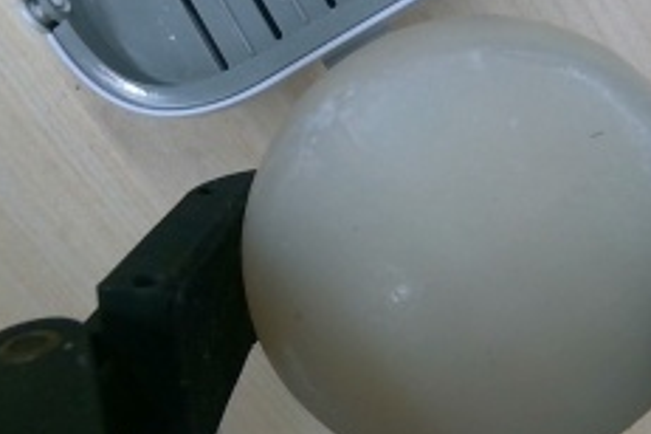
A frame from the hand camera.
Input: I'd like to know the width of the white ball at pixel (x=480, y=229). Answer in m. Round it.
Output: 0.06 metres.
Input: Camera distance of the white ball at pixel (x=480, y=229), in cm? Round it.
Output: 8 centimetres.
